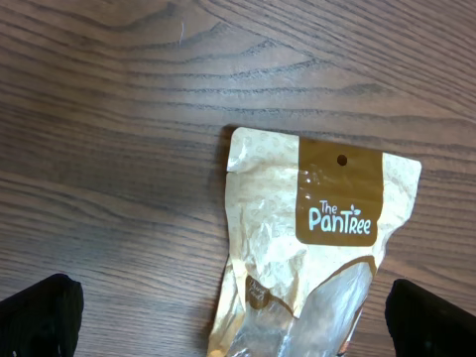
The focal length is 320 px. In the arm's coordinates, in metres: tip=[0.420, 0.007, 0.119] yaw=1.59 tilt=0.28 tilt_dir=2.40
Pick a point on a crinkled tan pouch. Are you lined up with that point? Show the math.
Crinkled tan pouch: pixel (321, 194)
Going straight down, the gripper lands at: (192, 182)
Offset right in the image ≈ 0.077 m
Offset up in the image ≈ -0.001 m
Image right, in the arm's axes = (cos(yaw), sin(yaw)) = (cos(1.59), sin(1.59)) = (-0.019, 1.000)
Image up, in the arm's axes = (-sin(yaw), cos(yaw)) = (-1.000, -0.019)
Move = offset right · image right + offset up · image up = 0.077 · (-0.019, 1.000) + (-0.001) · (-1.000, -0.019) = (0.000, 0.077) m
Goal = tip + move = (0.420, 0.007) + (0.000, 0.077) = (0.420, 0.084) m
Distance to move = √(0.000² + 0.077²) = 0.077 m
Lined up (within 0.02 m)? 0.077 ≥ 0.02, so no
